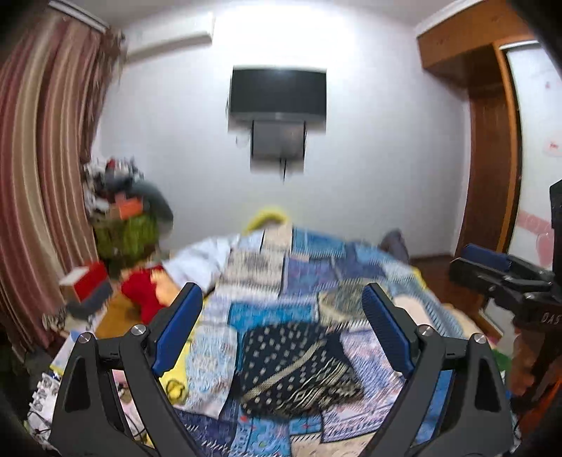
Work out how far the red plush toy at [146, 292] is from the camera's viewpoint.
55.2 centimetres

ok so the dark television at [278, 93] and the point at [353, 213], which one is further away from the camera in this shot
the point at [353, 213]

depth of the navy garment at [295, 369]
36.5 centimetres

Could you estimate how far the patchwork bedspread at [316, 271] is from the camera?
86.5 centimetres

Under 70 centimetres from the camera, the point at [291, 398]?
yes

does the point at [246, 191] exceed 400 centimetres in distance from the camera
no

